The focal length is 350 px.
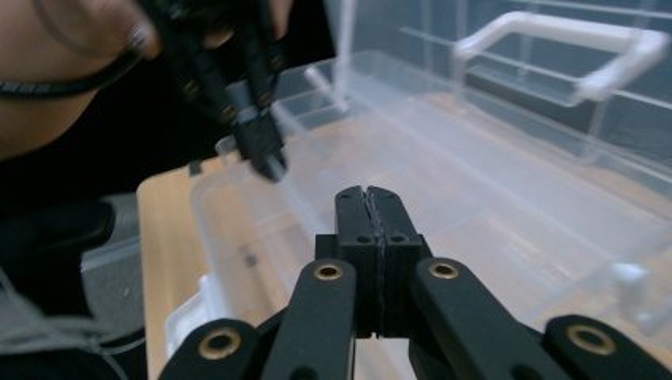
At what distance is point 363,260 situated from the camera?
78 millimetres

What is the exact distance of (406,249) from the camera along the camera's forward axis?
77mm

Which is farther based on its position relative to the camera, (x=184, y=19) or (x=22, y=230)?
(x=22, y=230)

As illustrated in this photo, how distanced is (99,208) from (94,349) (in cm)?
15.8

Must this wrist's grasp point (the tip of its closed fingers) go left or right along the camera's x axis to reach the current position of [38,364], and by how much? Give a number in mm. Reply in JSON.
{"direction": "left", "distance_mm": 262}

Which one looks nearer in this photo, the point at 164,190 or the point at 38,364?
the point at 38,364

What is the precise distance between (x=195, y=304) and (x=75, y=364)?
161mm

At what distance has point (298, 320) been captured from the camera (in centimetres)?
5.6

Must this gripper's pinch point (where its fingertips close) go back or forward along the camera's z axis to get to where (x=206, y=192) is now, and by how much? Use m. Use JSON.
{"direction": "forward", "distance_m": 0.241}

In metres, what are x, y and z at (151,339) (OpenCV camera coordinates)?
(-0.173, 0.141, 0.322)

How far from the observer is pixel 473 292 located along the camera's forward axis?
0.062 meters

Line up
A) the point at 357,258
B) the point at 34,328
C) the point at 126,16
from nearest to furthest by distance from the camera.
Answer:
the point at 357,258
the point at 126,16
the point at 34,328

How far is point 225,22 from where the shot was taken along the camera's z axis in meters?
0.189

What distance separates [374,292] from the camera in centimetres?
7.9

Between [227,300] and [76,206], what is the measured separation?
0.961 feet

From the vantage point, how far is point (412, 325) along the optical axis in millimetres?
73

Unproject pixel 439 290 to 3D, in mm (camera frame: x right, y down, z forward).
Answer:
(19, 18, 62)

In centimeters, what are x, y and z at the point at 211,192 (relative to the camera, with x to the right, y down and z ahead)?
(-12.9, 0.3, 35.9)

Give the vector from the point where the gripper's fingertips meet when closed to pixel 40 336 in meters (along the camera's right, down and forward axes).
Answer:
(-0.294, 0.136, 0.219)

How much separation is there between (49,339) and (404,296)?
0.406 metres

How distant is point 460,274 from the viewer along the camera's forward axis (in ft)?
0.221

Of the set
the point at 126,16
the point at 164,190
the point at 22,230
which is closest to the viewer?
the point at 126,16

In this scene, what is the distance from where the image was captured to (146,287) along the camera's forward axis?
0.374m

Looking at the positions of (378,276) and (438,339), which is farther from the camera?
(378,276)

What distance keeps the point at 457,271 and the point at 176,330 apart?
9.74 inches

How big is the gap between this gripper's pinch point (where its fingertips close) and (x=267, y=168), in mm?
110
